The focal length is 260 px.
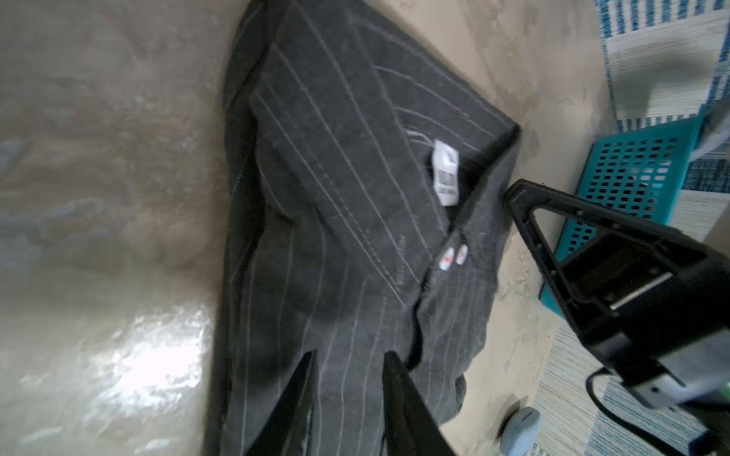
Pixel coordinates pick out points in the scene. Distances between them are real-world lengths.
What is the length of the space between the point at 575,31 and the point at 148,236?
0.436 metres

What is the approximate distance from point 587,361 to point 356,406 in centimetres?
73.8

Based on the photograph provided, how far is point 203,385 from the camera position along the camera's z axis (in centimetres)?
11.5

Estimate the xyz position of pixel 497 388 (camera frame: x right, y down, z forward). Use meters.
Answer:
(0.229, 0.245, 0.398)

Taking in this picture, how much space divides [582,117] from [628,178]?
11.0 cm

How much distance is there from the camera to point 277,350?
9.7cm

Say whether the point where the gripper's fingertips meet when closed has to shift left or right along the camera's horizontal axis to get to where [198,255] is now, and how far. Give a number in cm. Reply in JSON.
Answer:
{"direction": "left", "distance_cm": 6.0}

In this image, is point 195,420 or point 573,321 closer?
point 195,420

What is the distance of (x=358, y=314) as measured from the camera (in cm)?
10.4

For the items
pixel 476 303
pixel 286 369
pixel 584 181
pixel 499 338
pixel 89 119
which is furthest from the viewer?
pixel 584 181

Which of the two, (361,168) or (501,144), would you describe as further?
(501,144)

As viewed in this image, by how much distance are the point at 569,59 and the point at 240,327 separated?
41.5 centimetres

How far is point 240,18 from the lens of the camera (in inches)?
3.73

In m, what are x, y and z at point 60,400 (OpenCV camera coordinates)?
(-0.099, 0.058, 0.087)

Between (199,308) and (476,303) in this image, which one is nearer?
(199,308)

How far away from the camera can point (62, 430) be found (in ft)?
0.291

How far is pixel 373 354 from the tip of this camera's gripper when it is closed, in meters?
0.023

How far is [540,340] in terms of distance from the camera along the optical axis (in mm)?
512

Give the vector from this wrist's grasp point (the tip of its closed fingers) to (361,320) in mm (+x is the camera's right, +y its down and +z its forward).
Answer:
(5, -12, 11)

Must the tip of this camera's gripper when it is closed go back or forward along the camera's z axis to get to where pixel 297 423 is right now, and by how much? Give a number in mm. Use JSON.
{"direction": "back", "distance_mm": 29}

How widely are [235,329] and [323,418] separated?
52 millimetres

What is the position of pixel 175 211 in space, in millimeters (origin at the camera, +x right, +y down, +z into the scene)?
(-65, -3, 95)

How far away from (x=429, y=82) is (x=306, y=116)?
0.210 feet

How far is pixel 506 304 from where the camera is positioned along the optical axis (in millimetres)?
340

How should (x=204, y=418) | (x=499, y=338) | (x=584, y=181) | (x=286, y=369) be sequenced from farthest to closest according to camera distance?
(x=584, y=181) → (x=499, y=338) → (x=204, y=418) → (x=286, y=369)

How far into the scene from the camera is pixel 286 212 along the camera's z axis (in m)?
0.086

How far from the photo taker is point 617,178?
39.3 centimetres
